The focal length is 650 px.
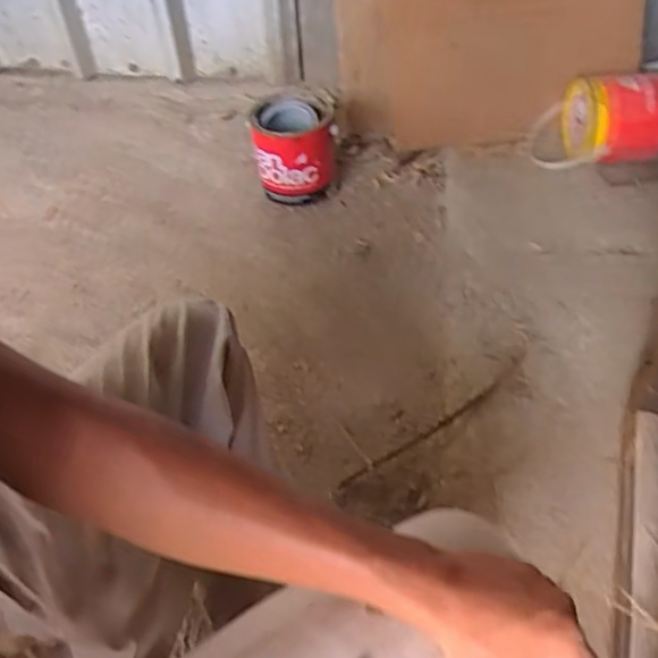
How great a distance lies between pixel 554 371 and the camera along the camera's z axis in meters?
0.922

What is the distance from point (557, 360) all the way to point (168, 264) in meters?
0.669

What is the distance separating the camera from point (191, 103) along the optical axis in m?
1.498

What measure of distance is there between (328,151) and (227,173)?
0.246m

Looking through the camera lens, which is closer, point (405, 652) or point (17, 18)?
point (405, 652)

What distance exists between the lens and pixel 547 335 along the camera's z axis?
0.981 metres

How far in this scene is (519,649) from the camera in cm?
38.3

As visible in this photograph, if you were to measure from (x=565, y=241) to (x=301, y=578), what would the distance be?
844 mm

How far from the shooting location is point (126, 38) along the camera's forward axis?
4.911ft

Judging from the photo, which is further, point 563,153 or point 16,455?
point 563,153

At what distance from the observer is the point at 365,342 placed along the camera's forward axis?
102.7 centimetres

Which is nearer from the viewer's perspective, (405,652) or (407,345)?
(405,652)

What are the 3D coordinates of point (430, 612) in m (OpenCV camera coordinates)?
(0.061, 0.171, 0.395)

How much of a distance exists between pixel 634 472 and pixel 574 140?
2.187 feet

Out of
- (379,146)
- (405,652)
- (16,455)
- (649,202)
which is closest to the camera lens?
(16,455)

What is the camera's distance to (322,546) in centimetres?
39.2

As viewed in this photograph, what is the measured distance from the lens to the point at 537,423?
868 millimetres

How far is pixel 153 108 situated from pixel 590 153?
954 mm

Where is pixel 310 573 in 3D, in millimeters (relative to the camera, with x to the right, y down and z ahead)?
(-11, 149, 398)

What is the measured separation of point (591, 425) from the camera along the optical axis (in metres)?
0.853

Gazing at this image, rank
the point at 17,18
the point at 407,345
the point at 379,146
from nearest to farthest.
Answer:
the point at 407,345 < the point at 379,146 < the point at 17,18

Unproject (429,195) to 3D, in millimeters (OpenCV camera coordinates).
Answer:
(192, -255, 1253)

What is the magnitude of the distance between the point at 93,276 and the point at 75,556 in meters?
0.690
